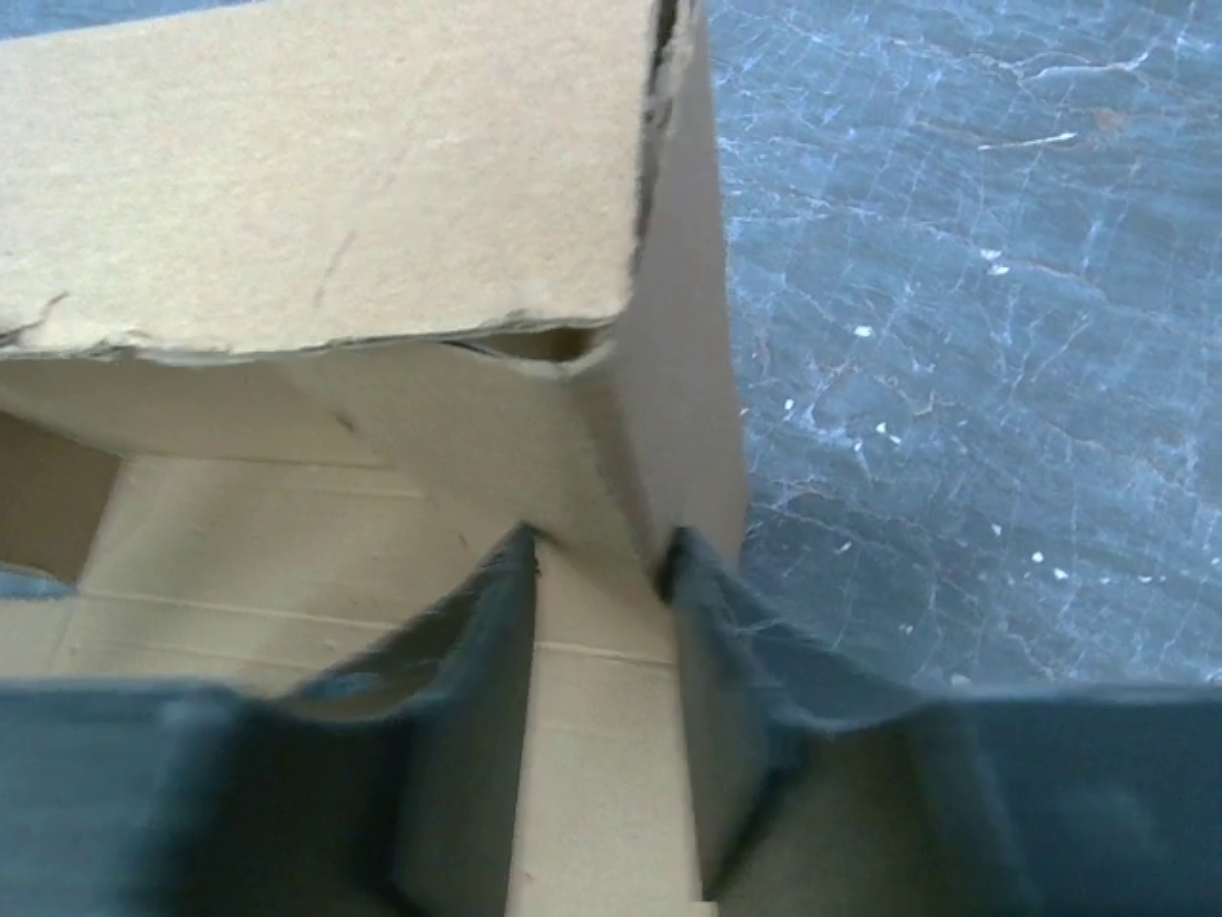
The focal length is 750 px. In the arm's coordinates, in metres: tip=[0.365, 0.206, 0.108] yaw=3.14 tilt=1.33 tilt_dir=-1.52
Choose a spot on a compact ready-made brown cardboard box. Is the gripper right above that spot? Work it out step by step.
Compact ready-made brown cardboard box: pixel (363, 285)
Spot straight below the gripper: (601, 545)
Error right in the picture: about -0.015 m
Error up in the picture: about 0.010 m
Picture right, in the arm's axes = (cos(yaw), sin(yaw)) = (cos(3.14), sin(3.14)) = (-1.000, 0.002)
Picture up, in the arm's axes = (-sin(yaw), cos(yaw)) = (-0.002, -1.000)
Move = error right * picture right + error up * picture up = -0.015 * (-1.000, 0.002) + 0.010 * (-0.002, -1.000) = (0.015, -0.010) m
Goal = tip + move = (0.365, 0.206) + (0.015, -0.010) = (0.380, 0.196) m
Distance to move = sqrt(0.015^2 + (-0.010)^2) = 0.018 m
Lined up (within 0.02 m)? 0.018 < 0.02, so yes
